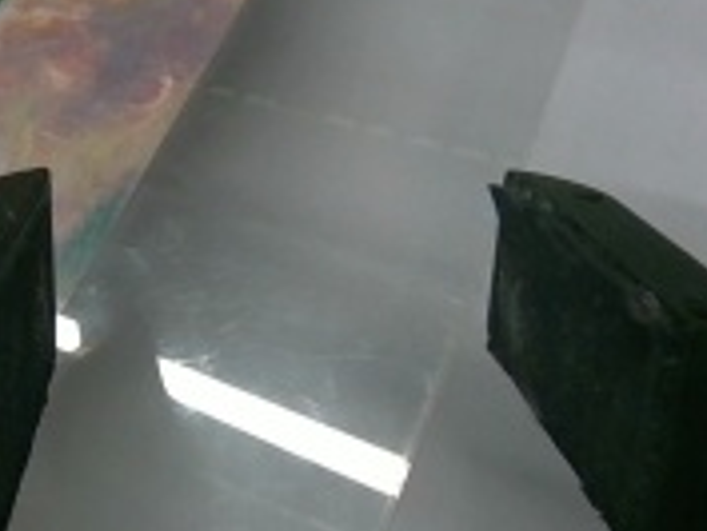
How much deeper does pixel <157, 309> sit in the image than pixel <93, 149>? In cm, please. Format: JSON -> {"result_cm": 3.4}
Find the real distance, not the image one, between pixel <157, 309> and pixel <293, 401>. In cm, please. Format: JSON -> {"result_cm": 2.9}
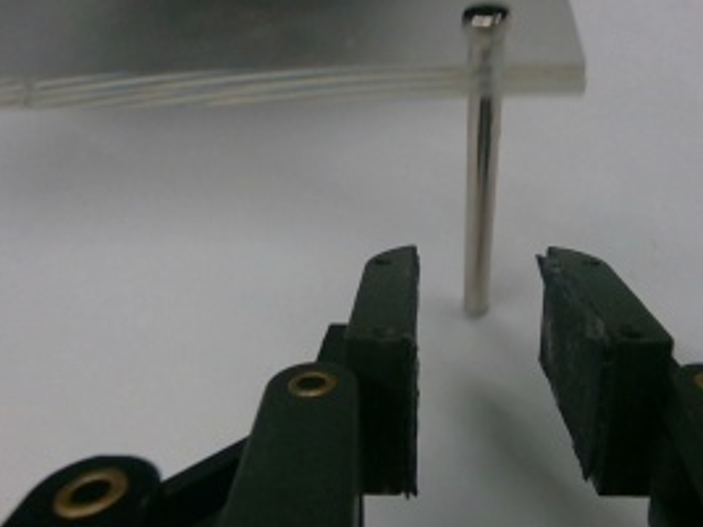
How much deeper does pixel <622, 66> sit in the image than pixel <452, 289>? In cm, please. Format: JSON -> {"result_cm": 3.5}
Find the real distance, not the image one, between pixel <69, 376> and pixel <386, 410>. In cm, please. Format: JSON -> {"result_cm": 10.7}
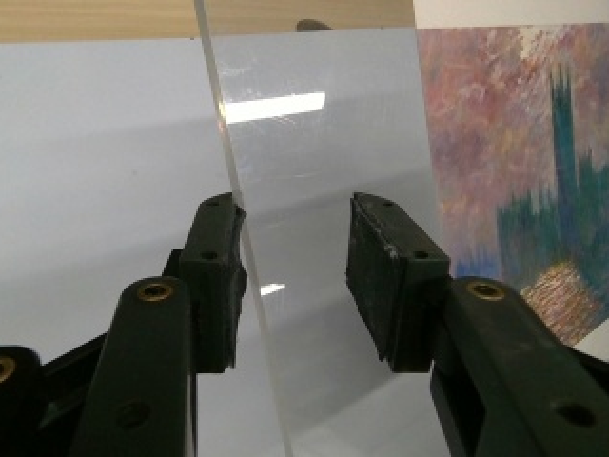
How much deeper does pixel <29, 170> sit in the image than pixel <482, 54>? In cm, please. Format: JSON -> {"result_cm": 5.0}
Find the real distance, not the image one, between pixel <157, 136> and pixel <29, 170>. In cm, please. Format: JSON -> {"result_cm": 7.8}
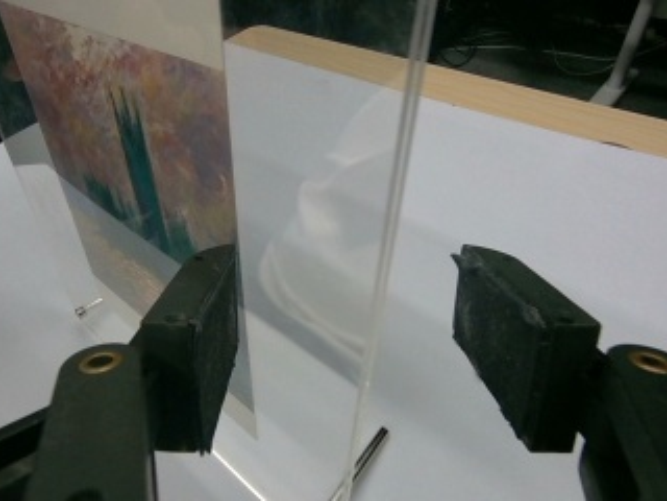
How much deeper does pixel <634, 34> sit in the image than pixel <484, 259>? In cm, please. Format: JSON -> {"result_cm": 133.1}
Find the real distance, not the image one, between pixel <11, 207> and pixel <165, 138>. In cm, please. Format: JSON -> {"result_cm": 39.3}
